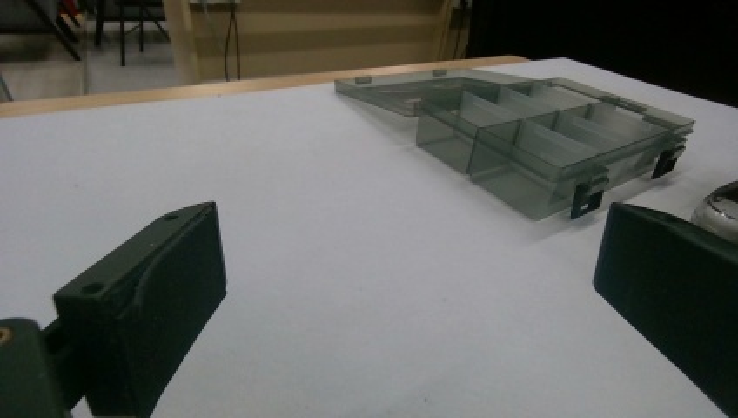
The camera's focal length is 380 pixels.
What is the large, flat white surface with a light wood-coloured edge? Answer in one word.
Table
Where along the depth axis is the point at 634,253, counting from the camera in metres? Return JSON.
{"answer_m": 0.080}
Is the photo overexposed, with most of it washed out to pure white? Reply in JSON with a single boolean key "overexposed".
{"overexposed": false}
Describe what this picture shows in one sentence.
An open, see-through plastic box with compartments sits on a white tabletop, with two dark gripper fingers in the foreground and part of a shiny rounded object at the right edge.
